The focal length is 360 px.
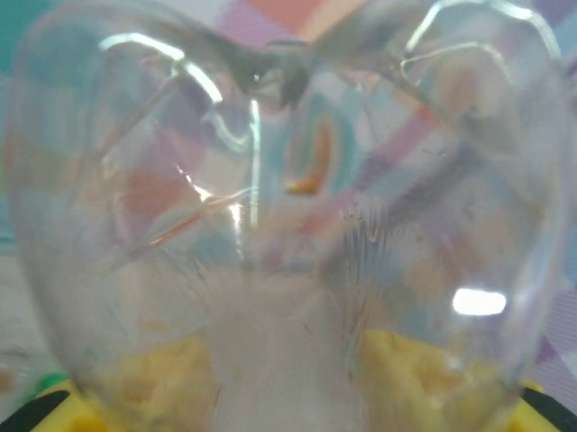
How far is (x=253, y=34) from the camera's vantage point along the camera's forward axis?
0.378 meters

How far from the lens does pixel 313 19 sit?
0.378 meters

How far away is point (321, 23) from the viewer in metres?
0.378

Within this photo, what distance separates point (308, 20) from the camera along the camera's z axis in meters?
0.378

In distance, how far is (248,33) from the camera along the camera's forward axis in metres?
0.375

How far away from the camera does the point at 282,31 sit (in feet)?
1.255

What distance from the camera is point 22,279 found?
1.541 feet

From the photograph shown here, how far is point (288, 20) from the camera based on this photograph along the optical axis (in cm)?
37.6

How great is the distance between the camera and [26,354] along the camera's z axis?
42.4 cm
